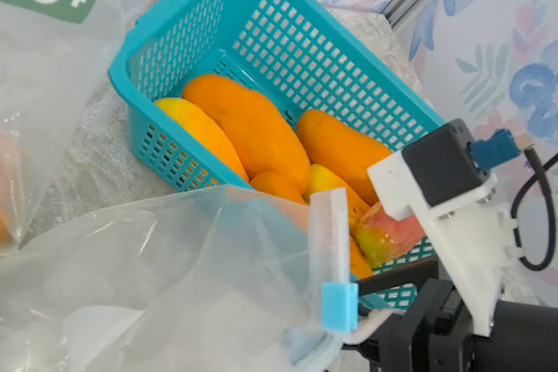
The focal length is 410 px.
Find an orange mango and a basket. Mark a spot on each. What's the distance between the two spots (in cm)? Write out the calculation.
Orange mango: pixel (247, 116), depth ≈ 40.4 cm
Basket: pixel (239, 26), depth ≈ 48.7 cm
Offset across the image ≈ 11.5 cm
Depth offset = 48.7 - 40.4 = 8.3 cm
Straight-line distance = √(offset across the image² + depth offset²) = √(11.5² + 8.3²) = 14.2 cm
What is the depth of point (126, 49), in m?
0.309
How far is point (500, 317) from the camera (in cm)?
20.3
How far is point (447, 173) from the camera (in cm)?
18.9
